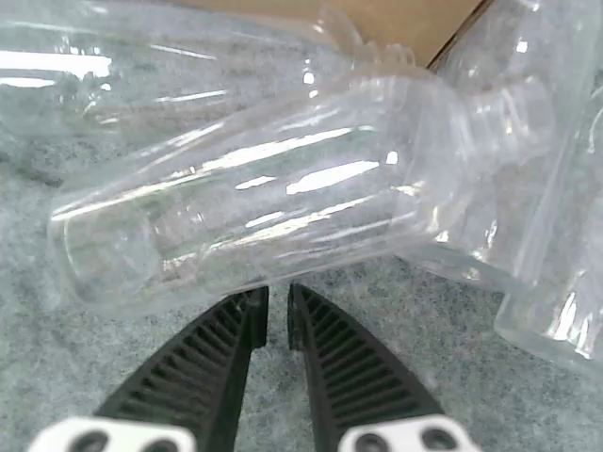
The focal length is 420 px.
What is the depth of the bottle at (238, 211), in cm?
13.4
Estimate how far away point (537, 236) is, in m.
0.14
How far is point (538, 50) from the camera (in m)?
0.15
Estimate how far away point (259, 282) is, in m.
0.13
